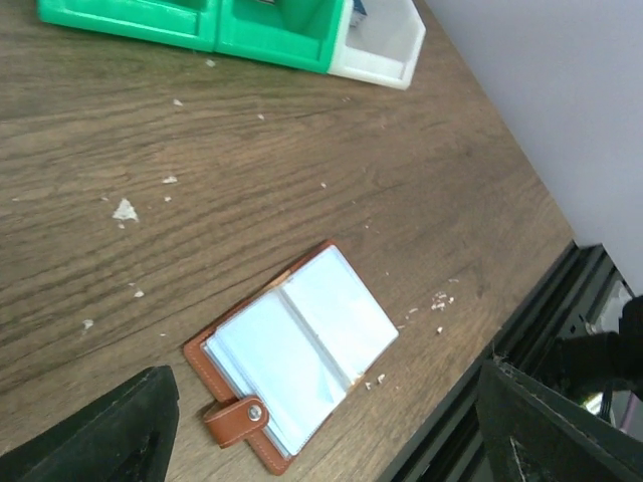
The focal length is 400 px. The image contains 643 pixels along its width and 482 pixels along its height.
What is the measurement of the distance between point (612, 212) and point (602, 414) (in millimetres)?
348

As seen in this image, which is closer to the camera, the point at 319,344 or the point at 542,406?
the point at 542,406

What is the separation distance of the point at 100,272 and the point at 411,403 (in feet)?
0.854

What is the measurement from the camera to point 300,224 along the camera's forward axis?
1.128 ft

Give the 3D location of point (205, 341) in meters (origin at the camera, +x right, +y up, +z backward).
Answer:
(-0.078, -0.064, -0.256)

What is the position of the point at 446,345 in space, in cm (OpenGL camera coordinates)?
(11.8, -9.9, -38.4)

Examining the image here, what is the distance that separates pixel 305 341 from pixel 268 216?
108 millimetres

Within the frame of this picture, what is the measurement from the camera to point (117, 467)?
0.072m

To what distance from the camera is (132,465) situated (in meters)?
0.079

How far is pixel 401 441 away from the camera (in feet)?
1.031

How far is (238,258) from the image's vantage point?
0.981 feet

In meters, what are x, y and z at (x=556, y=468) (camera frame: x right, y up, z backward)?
(0.038, -0.037, -0.065)

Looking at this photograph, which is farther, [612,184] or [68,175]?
[612,184]

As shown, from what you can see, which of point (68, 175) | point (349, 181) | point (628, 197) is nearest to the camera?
point (68, 175)

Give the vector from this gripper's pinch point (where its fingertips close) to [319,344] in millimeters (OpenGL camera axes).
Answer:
(-5, -41, -203)

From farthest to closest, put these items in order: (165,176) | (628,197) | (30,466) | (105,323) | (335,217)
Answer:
1. (628,197)
2. (335,217)
3. (165,176)
4. (105,323)
5. (30,466)

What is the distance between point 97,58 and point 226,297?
0.210m

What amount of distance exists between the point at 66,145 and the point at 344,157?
0.243 m

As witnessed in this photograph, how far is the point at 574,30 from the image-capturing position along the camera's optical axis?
0.590 metres

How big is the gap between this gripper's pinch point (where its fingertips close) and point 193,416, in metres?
0.182

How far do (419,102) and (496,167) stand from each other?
0.157m

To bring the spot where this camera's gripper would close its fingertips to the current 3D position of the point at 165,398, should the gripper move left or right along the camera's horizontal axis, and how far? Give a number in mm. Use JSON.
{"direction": "left", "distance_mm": 37}

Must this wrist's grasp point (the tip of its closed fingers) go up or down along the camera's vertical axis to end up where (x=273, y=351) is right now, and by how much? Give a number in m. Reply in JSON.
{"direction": "down", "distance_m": 0.040}

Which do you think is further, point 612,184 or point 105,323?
point 612,184

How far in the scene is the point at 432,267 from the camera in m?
0.416

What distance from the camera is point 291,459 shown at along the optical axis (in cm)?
25.6

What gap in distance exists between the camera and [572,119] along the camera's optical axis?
0.629m
